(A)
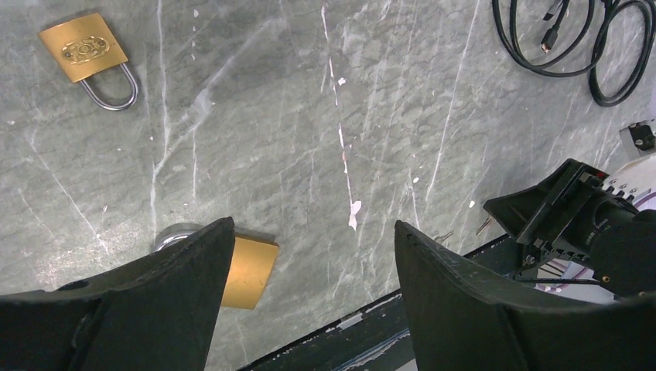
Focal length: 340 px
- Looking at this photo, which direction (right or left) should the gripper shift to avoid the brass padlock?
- Right
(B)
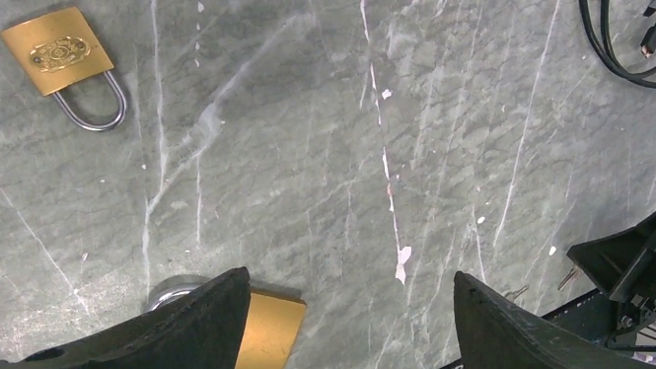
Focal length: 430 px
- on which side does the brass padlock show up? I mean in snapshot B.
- Left
